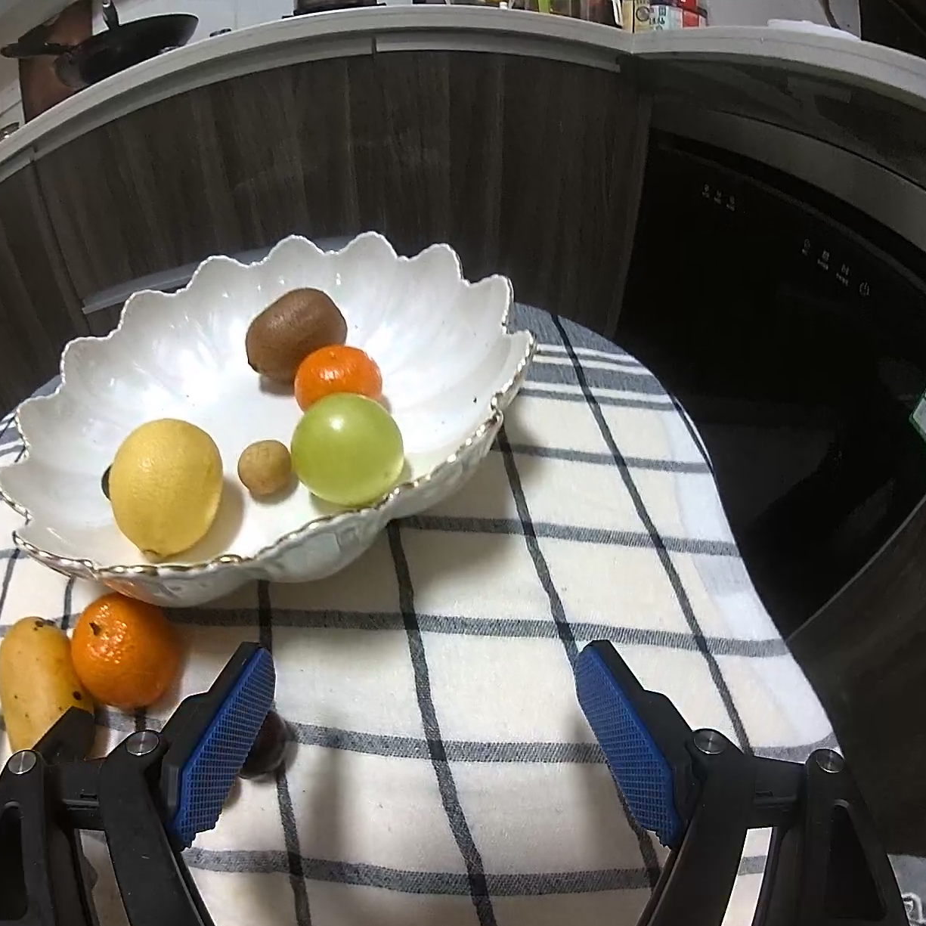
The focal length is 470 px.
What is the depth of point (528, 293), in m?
0.730
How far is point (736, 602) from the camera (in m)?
0.181
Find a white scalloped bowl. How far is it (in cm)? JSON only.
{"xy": [436, 336], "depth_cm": 26.4}
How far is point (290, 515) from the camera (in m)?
0.213
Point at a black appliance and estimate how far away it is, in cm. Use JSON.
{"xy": [801, 332], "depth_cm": 31.7}
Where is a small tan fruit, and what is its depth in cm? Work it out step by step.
Position in the image: (264, 469)
Opposite edges: (261, 440), (268, 496)
Apparent size = √((268 - 261)² + (496 - 440)²) = 56 px
Actual size ≈ 2.6 cm
Depth = focal length · actual size / apparent size = 470 · 2.6 / 56 = 21.8 cm
